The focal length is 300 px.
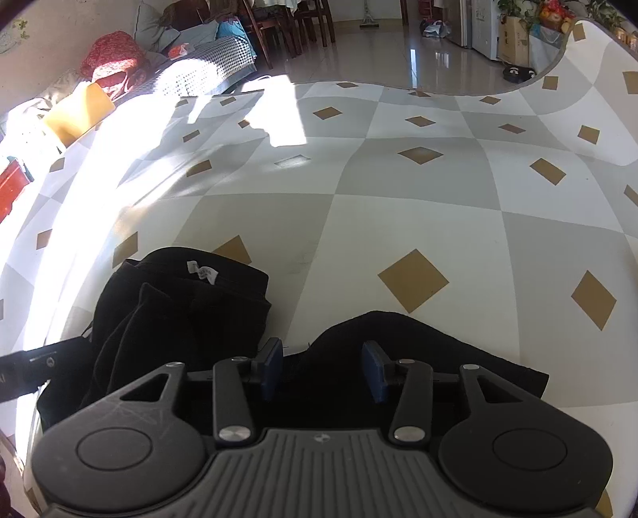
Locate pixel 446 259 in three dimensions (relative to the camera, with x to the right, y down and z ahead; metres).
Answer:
(0.102, -0.014, 0.227)

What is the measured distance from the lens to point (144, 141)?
595mm

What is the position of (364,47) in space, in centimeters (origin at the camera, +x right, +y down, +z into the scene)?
(39.8, -211.7, 212.6)

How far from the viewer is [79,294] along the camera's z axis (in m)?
0.297

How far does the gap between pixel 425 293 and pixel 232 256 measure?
0.572 feet

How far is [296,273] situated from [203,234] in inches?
4.93

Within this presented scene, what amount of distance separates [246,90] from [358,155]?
61.01 inches

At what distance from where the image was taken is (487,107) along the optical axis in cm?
48.0

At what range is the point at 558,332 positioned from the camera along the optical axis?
0.168 meters

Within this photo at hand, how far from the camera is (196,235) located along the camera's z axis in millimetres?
302

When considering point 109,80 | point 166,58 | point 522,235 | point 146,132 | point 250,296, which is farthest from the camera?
point 166,58

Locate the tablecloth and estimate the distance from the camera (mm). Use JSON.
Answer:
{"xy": [398, 199], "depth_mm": 276}

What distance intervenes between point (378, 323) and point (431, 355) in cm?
3.5

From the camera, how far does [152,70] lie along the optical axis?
3.379ft

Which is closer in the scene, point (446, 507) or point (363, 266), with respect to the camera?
point (446, 507)

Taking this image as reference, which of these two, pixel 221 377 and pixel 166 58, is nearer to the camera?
pixel 221 377

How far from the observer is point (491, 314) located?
19.1 cm

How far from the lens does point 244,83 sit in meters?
1.590
